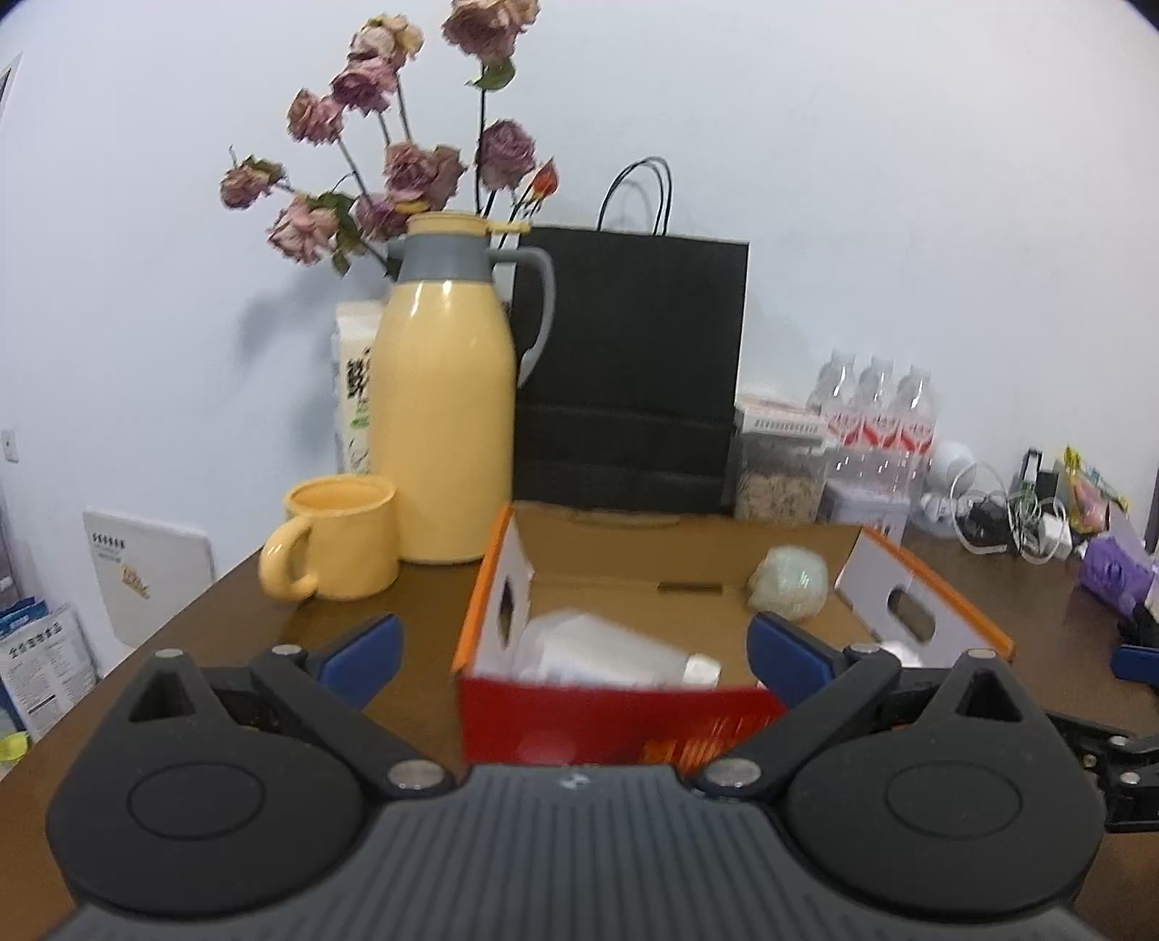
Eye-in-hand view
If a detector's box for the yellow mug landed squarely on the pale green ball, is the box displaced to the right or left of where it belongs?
right
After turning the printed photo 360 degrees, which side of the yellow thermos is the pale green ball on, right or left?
right
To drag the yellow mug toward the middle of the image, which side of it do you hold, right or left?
right
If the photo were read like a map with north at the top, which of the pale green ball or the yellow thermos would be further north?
the yellow thermos
